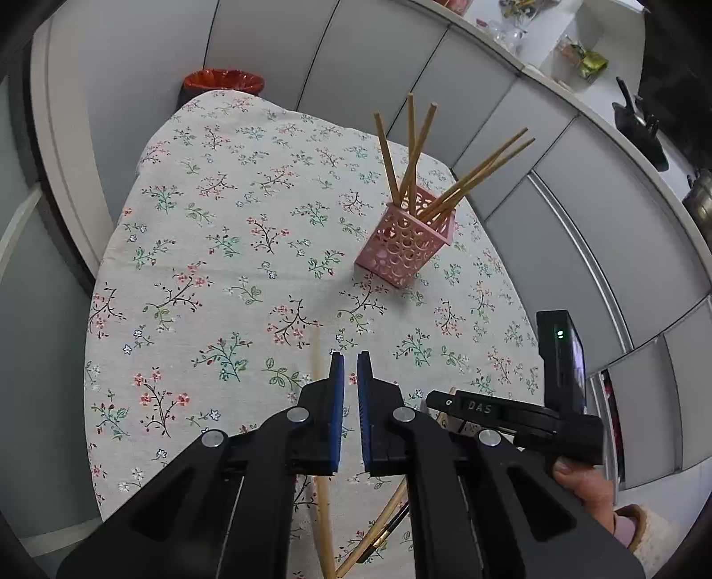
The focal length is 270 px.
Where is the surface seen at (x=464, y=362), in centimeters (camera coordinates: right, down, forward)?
(14.2, 8.5, 31.9)

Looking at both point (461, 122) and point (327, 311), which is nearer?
point (327, 311)

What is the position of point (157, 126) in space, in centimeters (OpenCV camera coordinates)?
(-50.8, -43.8, 47.5)

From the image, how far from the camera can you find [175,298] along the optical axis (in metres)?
0.229

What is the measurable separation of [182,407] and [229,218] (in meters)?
0.220

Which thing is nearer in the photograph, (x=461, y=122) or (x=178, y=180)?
(x=178, y=180)

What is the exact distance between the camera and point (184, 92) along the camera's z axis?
20.50 inches

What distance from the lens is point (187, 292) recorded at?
0.778 ft

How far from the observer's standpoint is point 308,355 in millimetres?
255

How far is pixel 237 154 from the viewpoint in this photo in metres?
0.359

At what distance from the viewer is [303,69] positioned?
0.734m

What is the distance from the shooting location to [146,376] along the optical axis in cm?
18.2

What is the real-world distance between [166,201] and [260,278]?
165 mm

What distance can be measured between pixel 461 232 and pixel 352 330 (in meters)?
0.317

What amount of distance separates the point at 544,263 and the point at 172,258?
1026 millimetres

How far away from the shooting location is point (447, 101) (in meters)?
0.904

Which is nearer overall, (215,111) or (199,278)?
(199,278)

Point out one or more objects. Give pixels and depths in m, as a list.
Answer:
- pink lattice holder (406, 247): 0.293 m
- blurred wooden chopstick (323, 516): 0.176 m
- round table (187, 250): 0.257 m
- red bin (223, 81): 0.626 m
